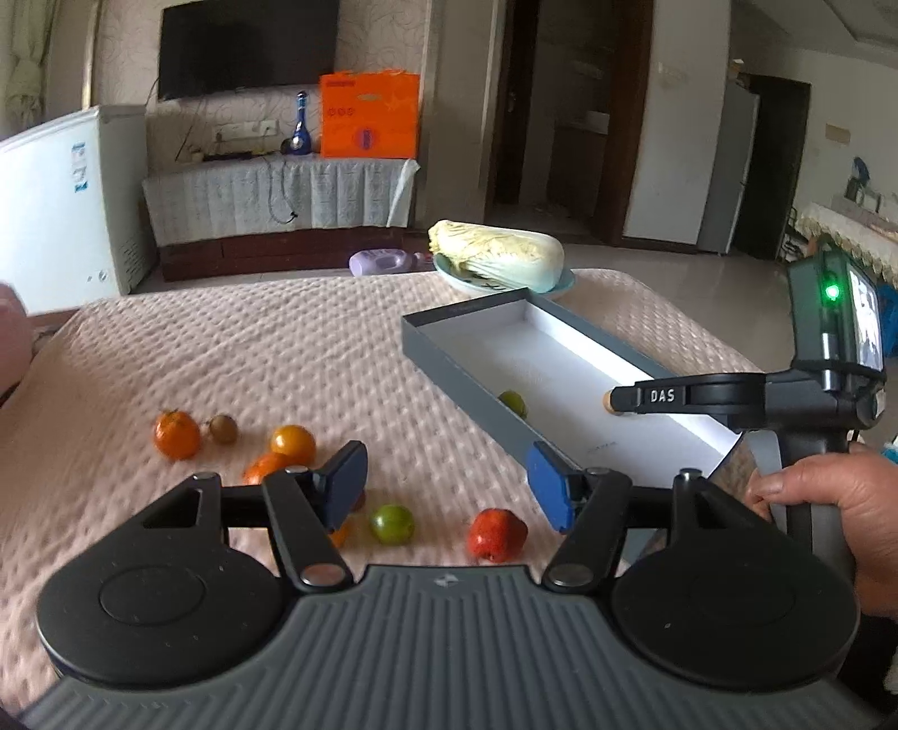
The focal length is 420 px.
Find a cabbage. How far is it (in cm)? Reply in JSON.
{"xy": [497, 254], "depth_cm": 55.3}
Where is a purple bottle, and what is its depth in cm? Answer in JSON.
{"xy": [382, 262], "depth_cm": 172.4}
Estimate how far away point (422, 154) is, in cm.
199.9
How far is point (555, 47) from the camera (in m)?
2.772
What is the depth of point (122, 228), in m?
1.330
